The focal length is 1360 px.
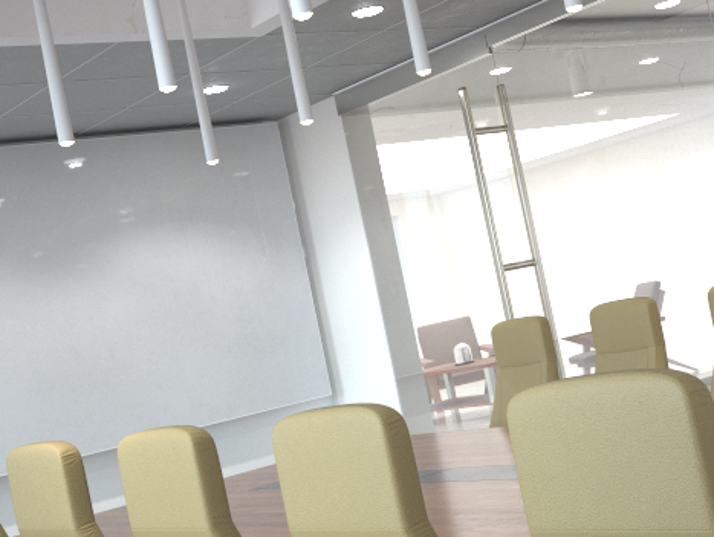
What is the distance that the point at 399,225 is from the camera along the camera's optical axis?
1111 centimetres

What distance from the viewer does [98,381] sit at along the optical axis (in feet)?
35.5

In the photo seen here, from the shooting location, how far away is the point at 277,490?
6.19m

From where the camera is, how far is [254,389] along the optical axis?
38.1ft

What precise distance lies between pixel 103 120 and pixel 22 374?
2.05m

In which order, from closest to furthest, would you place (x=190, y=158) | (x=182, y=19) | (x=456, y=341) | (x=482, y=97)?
(x=182, y=19) < (x=482, y=97) < (x=456, y=341) < (x=190, y=158)

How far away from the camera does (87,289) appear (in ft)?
35.7

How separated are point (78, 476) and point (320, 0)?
183 inches

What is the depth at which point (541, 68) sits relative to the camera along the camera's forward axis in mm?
9540

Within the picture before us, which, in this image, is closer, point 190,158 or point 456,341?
point 456,341

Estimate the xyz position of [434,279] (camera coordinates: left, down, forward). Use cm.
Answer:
(-63, 8, 1084)

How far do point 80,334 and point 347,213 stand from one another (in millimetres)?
2489

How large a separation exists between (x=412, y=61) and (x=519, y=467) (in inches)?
334

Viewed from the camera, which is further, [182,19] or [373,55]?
[373,55]

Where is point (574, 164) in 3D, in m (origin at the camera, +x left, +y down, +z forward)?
(-1.52, -0.73, 9.42)

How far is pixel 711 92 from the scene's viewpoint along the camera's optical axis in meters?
8.37

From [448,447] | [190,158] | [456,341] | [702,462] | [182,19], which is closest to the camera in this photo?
[702,462]

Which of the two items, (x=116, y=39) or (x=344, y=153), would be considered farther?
(x=344, y=153)

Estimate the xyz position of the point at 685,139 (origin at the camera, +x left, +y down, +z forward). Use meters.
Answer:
(-2.11, -0.83, 8.59)

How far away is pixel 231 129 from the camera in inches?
467

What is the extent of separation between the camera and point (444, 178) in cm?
1057

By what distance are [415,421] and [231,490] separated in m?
4.83

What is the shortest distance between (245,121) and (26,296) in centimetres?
265
